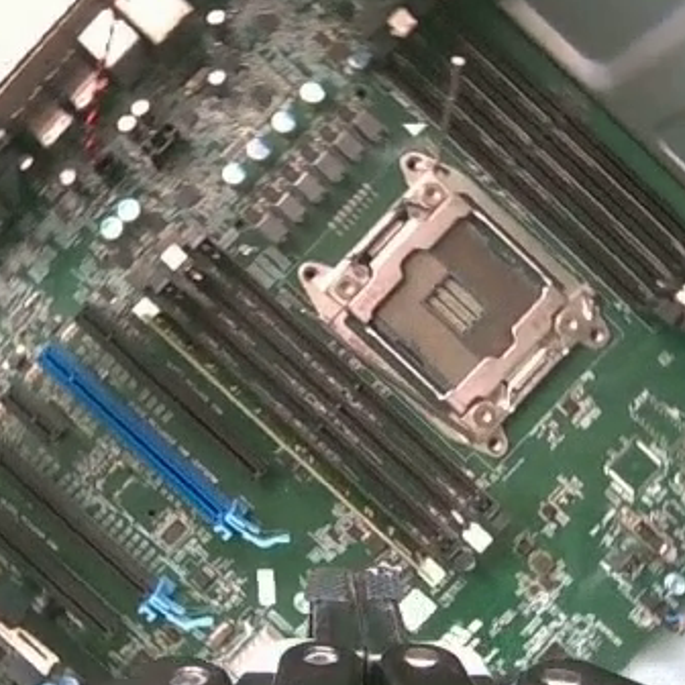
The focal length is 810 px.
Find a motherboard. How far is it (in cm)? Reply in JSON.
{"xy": [341, 294], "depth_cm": 29.4}
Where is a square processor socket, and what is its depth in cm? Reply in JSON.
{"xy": [451, 298], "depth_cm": 30.0}
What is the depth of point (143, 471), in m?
0.303
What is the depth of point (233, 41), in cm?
29.9
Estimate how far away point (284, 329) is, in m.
0.298
